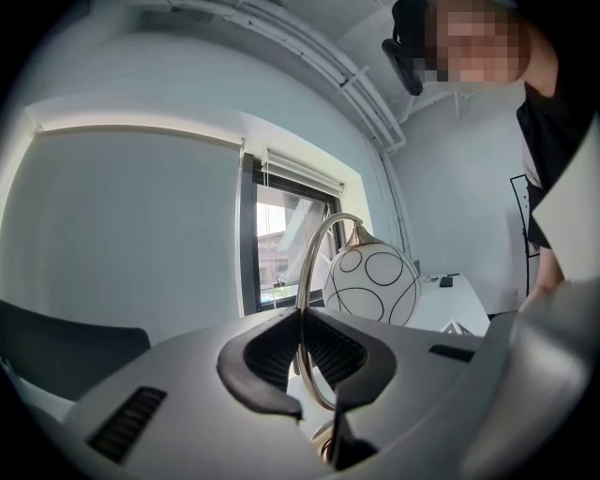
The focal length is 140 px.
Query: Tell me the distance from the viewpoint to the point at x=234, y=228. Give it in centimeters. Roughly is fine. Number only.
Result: 52
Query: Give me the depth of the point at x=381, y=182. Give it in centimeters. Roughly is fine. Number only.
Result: 145
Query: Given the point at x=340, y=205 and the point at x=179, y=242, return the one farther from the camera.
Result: point at x=340, y=205
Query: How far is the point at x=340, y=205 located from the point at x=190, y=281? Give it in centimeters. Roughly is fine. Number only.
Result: 112
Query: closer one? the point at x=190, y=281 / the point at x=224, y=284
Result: point at x=190, y=281
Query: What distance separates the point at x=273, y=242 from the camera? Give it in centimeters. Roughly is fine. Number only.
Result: 83
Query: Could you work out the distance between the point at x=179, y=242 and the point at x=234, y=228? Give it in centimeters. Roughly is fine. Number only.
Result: 20
